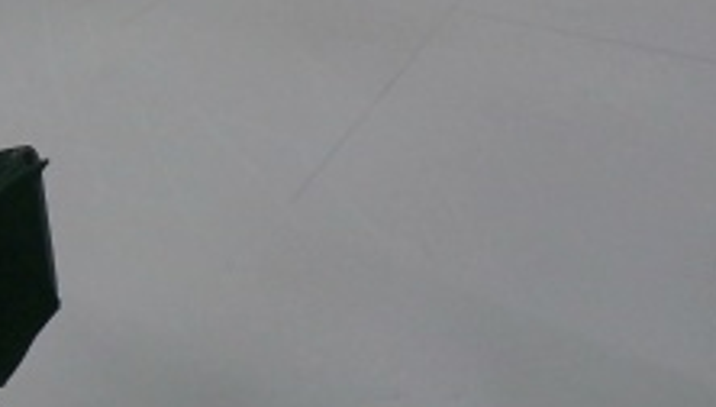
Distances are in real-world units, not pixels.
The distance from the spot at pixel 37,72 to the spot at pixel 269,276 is 14.0cm.
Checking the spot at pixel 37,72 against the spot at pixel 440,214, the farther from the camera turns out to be the spot at pixel 37,72.
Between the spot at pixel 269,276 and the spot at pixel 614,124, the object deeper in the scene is the spot at pixel 614,124.
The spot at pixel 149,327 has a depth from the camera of 17.4cm.
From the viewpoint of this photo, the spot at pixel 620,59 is 26.6cm away.
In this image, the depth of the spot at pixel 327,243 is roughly 19.5cm.
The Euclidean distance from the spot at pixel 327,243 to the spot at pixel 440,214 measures 3.4cm.
